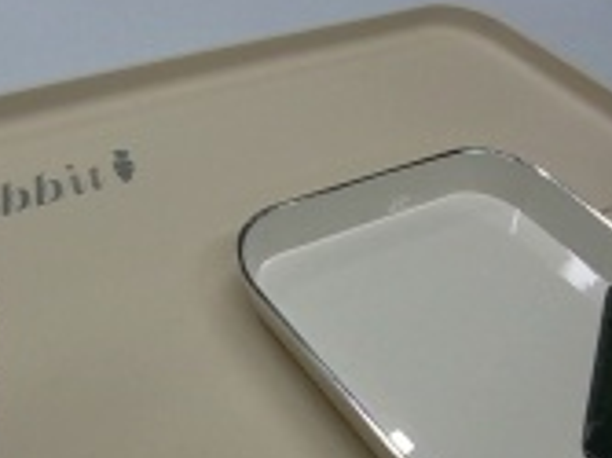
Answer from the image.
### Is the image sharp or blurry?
Somewhat blurry

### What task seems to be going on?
Unclear; possibly reaching for or placing a dish

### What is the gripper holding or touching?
Nothing can be seen held, though a dark piece at the right edge, possibly the gripper, overlaps the pale dish in view.

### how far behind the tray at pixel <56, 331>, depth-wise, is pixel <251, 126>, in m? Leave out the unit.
0.112

